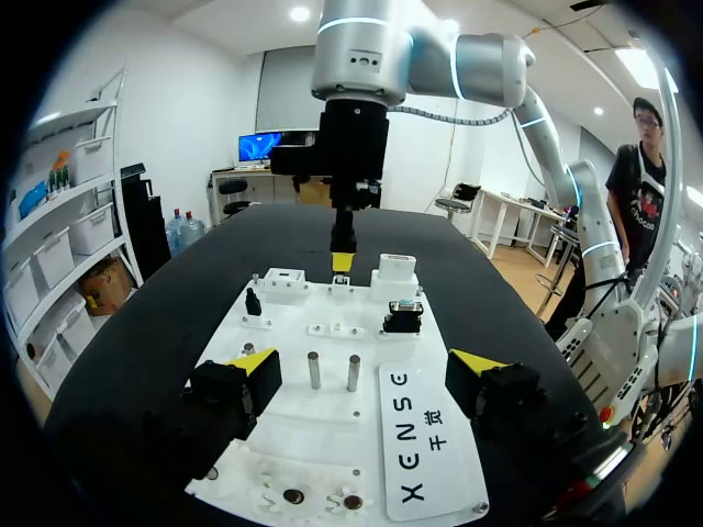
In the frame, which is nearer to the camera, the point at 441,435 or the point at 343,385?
the point at 441,435

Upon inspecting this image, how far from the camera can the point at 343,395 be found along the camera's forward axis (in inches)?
6.56

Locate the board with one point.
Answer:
(363,483)

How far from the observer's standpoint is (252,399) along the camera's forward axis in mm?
79

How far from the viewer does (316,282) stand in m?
0.338

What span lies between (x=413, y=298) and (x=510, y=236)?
334.6 centimetres

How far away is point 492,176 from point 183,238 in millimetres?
3299

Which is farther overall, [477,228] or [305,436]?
[477,228]

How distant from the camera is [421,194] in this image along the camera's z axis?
296.7 centimetres

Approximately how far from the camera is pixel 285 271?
304mm

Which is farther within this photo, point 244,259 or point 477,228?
point 477,228

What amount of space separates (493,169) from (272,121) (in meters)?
3.076

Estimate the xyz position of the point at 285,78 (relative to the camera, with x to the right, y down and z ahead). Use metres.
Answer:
(-1.122, -2.761, 2.379)

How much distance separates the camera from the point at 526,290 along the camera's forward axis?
1900 millimetres

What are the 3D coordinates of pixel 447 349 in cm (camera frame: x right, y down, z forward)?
(9.5, 9.0, 23.4)

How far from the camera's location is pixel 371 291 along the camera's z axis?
300 mm

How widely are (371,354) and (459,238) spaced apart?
481mm

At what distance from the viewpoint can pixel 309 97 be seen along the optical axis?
2534 millimetres
